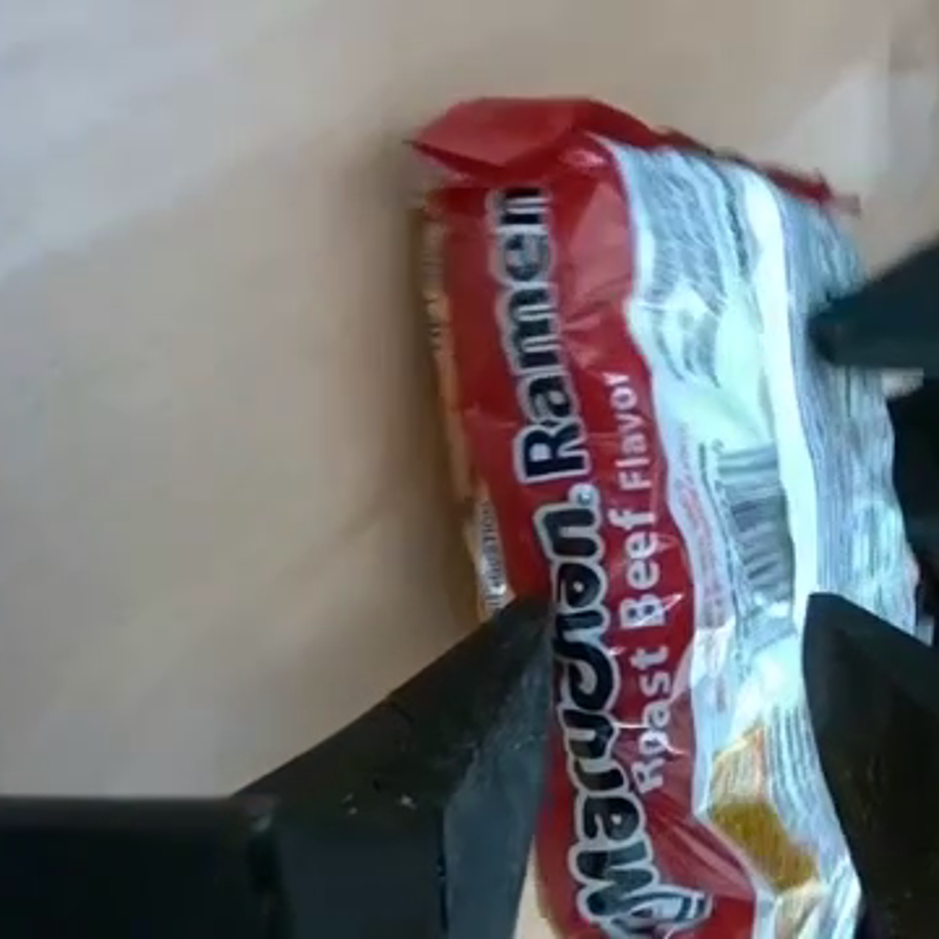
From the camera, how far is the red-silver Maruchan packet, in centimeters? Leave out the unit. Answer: 11.1
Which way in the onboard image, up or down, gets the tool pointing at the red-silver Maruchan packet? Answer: up
